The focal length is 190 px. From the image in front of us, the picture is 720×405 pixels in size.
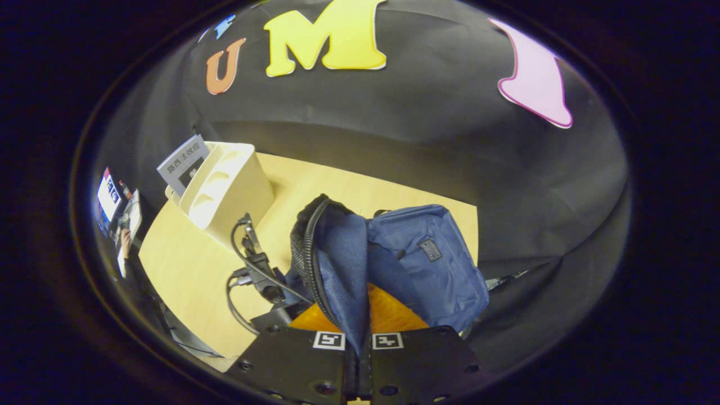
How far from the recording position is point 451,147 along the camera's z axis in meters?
0.33

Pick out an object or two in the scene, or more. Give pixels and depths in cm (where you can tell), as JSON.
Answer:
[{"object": "schoolbag", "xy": [427, 264], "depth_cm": 31.2}, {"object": "cream bookshelf", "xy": [225, 185]}, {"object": "wooden table", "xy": [185, 281]}]

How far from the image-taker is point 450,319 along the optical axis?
241mm

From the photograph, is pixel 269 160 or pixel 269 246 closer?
pixel 269 246

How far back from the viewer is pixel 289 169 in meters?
0.57

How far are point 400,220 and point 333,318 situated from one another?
0.931ft

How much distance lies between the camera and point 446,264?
1.012ft

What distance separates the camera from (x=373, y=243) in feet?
1.10

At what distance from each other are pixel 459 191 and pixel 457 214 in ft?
0.23

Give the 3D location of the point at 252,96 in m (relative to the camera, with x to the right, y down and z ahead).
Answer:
(-0.309, -0.416, 0.364)

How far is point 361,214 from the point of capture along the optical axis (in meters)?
0.47

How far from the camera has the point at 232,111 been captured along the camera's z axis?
42.0cm

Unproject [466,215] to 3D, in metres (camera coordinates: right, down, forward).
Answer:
(0.310, -0.015, 0.454)

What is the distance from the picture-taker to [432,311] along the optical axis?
26.0 cm

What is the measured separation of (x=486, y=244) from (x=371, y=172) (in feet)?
1.47

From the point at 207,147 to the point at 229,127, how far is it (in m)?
0.14

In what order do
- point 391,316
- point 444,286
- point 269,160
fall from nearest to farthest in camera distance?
point 391,316 < point 444,286 < point 269,160

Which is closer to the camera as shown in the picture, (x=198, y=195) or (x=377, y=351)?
(x=377, y=351)
